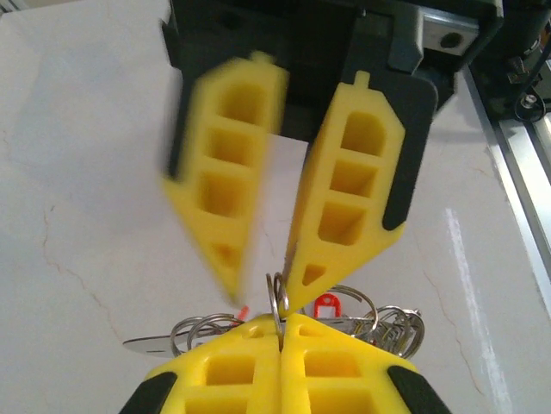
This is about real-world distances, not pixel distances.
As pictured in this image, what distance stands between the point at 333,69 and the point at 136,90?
1.374 feet

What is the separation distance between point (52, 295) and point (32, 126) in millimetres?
253

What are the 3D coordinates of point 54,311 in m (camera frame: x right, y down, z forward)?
(-0.217, 0.103, 0.329)

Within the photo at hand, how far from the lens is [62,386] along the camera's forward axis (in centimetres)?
29.6

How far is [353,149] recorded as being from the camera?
97 millimetres

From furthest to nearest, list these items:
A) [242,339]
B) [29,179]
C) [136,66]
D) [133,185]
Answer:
[136,66], [29,179], [133,185], [242,339]

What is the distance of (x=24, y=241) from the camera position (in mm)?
372

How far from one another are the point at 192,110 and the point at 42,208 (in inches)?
15.48

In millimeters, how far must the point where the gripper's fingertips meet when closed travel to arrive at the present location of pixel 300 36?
84

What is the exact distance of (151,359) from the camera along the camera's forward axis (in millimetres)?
295

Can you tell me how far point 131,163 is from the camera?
0.40 meters

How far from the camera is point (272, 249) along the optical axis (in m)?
0.32

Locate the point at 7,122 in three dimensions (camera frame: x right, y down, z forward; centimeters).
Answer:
(-37.2, -11.6, 46.4)

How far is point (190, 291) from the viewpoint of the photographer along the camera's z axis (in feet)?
1.04

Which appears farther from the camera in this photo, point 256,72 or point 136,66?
point 136,66

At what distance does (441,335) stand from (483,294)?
50 mm

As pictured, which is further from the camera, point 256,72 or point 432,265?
point 432,265

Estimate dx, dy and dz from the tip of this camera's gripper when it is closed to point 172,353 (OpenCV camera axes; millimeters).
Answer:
(-92, 93, 200)

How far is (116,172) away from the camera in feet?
1.29

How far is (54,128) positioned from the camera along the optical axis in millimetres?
444

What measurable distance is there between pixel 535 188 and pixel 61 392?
18.23 inches

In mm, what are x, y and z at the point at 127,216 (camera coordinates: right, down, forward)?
(-160, 11, 365)

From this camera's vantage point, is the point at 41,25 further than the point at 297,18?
Yes

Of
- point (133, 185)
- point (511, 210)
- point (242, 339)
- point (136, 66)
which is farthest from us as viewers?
point (136, 66)

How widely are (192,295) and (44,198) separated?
22.9 centimetres

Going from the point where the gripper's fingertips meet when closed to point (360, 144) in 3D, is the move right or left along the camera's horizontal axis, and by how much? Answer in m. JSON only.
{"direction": "right", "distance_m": 0.022}

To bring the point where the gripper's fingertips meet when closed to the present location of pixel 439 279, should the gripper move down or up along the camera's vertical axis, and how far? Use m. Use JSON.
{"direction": "down", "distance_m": 0.027}
